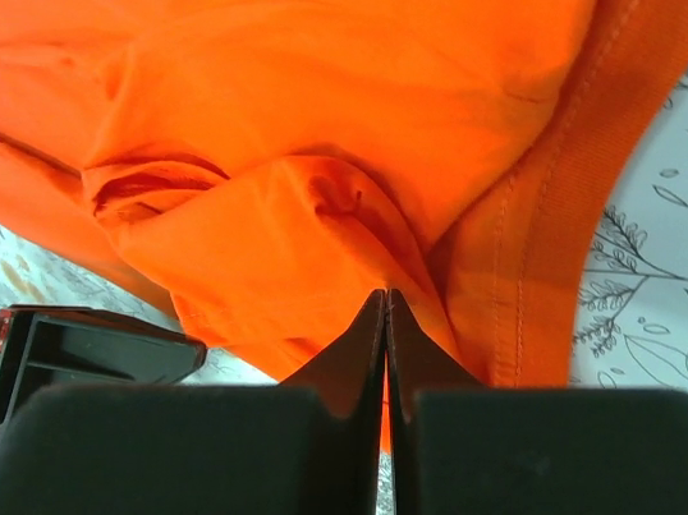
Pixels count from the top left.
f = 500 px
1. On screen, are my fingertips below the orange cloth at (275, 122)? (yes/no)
Yes.
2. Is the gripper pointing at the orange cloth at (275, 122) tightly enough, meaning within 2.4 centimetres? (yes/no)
no
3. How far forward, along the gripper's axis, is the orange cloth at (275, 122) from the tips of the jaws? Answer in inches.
Looks like 2.4 inches.
